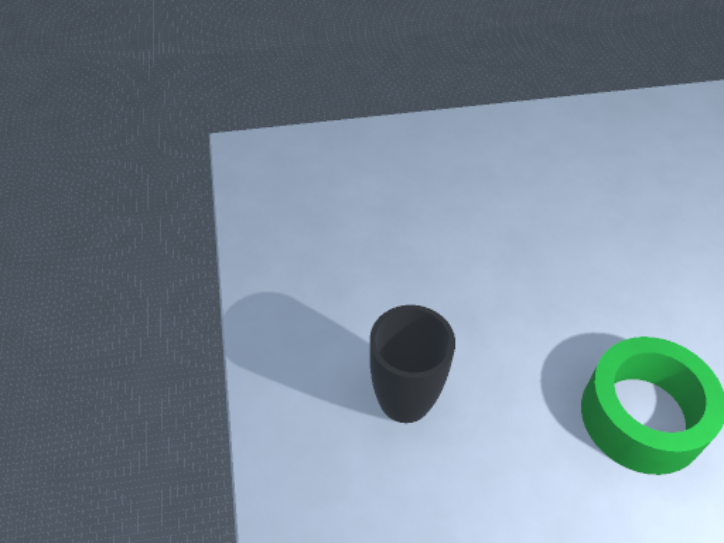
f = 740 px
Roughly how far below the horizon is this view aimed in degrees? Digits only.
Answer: 53
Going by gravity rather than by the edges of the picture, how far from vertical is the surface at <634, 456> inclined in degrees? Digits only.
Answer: 0
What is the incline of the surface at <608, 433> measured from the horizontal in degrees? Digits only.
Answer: 90
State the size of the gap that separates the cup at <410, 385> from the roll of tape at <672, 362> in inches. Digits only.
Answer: 5.0
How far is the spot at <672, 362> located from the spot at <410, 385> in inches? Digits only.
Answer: 9.7
